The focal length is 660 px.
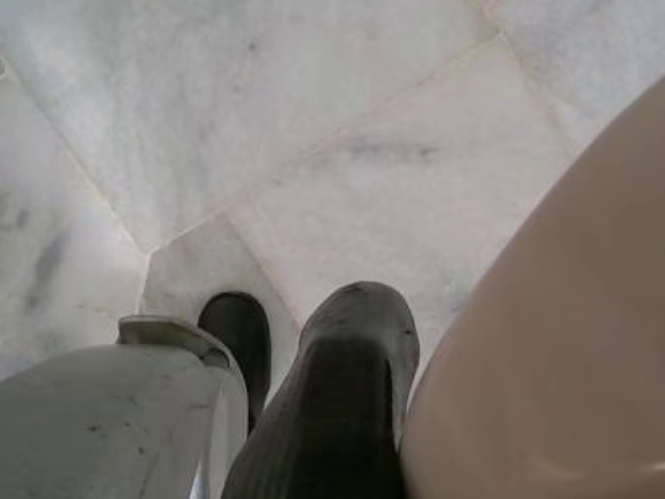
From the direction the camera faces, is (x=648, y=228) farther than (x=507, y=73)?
No

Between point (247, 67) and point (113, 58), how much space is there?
125 millimetres

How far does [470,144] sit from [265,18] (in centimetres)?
23.4

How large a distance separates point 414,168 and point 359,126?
6.9cm

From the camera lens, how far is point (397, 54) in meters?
0.642

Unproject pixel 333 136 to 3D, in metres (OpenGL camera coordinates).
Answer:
(0.001, 0.112, -0.648)

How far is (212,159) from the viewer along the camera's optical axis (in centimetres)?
64.4

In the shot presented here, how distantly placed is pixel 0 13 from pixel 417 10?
38.9 cm

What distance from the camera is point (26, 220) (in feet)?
2.092

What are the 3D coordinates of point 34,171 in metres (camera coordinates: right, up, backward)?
(-0.281, 0.073, -0.634)

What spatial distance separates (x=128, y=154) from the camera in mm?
639

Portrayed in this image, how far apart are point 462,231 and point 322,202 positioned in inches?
5.71

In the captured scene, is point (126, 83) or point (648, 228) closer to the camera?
point (648, 228)

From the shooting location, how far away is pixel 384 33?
639 millimetres

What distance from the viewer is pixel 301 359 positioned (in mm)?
81

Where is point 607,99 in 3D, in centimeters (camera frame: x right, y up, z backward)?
(28.0, 15.3, -65.2)

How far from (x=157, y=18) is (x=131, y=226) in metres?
0.199

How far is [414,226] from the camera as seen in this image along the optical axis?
65.8 centimetres

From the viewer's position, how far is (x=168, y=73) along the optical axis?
0.634 m

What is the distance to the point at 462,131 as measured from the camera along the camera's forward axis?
65.2 centimetres
